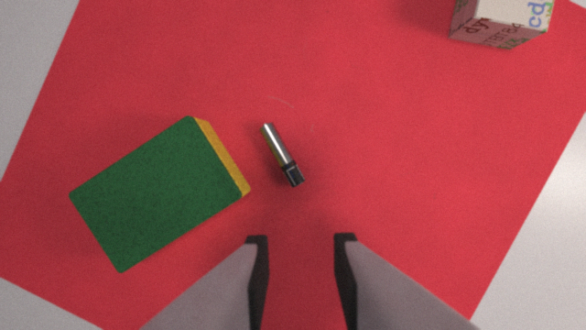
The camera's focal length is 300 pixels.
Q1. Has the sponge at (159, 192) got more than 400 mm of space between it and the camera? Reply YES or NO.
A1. NO

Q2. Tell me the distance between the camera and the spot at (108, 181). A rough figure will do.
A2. 173 mm.

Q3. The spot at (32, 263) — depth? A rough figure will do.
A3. 212 mm or so.

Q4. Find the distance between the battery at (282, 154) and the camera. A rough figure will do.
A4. About 192 mm from the camera.

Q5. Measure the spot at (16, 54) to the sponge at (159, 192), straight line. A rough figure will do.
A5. roughly 149 mm

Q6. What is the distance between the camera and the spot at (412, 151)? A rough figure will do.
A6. 200 mm from the camera.

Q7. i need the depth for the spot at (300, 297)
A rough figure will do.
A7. Its depth is about 207 mm.

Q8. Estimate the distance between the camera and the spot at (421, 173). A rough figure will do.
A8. I'd say 200 mm.

